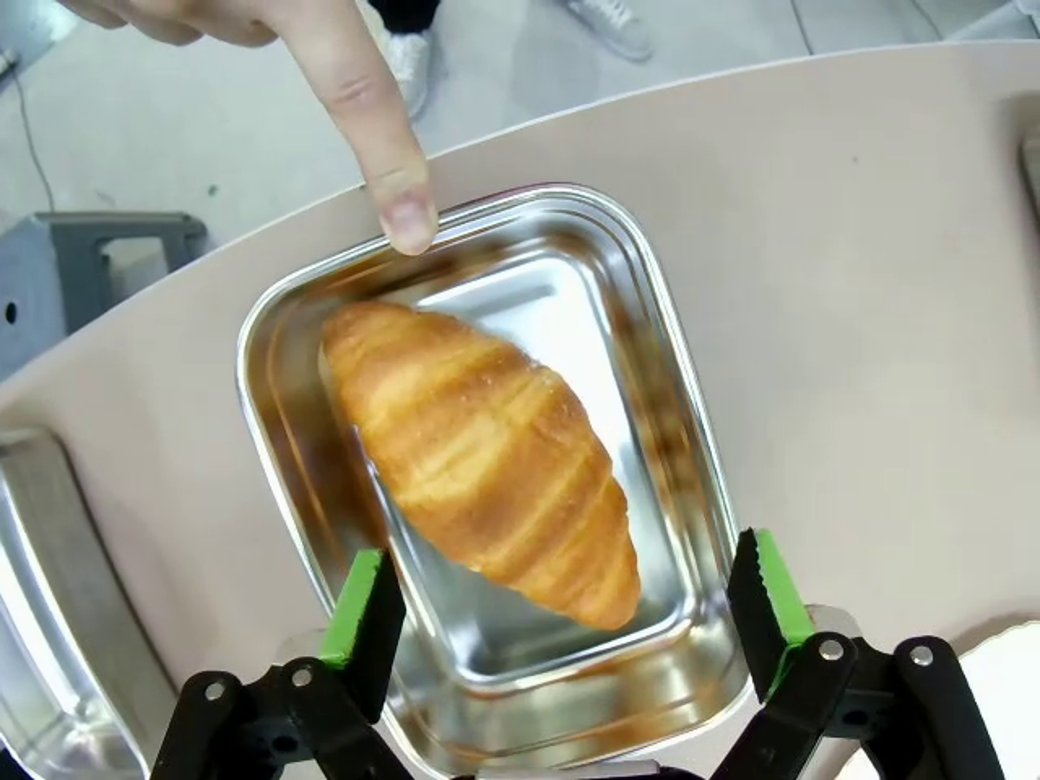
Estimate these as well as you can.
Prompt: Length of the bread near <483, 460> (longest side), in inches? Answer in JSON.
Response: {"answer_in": 5.3}

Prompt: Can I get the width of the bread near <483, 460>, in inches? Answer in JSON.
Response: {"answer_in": 2.6}

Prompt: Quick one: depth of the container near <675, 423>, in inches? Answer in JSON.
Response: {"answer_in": 7.2}

